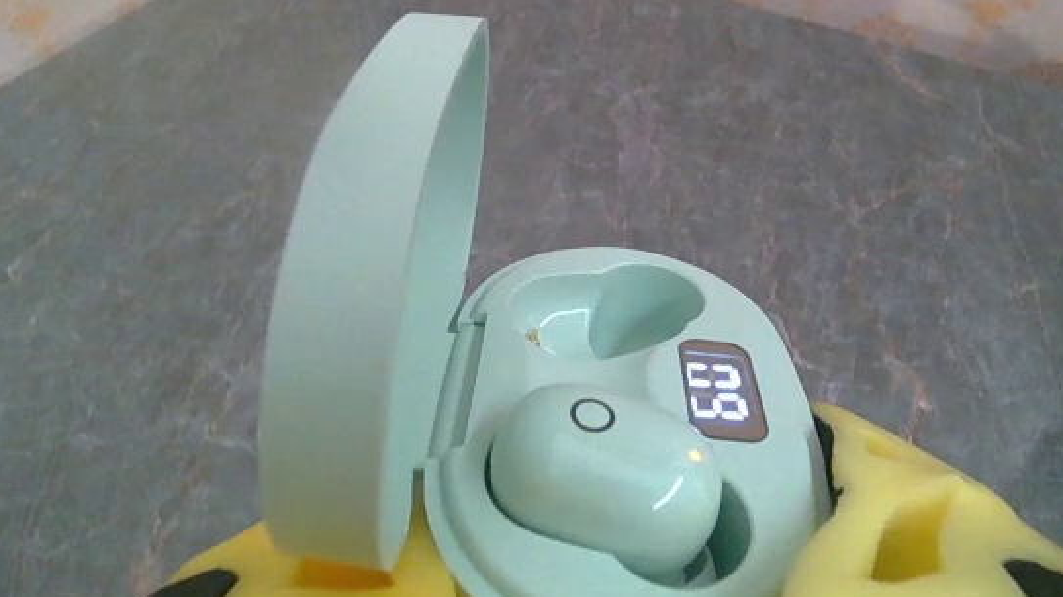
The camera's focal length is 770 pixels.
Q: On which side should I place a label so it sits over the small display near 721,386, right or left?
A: right
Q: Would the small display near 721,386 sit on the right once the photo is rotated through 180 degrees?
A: no
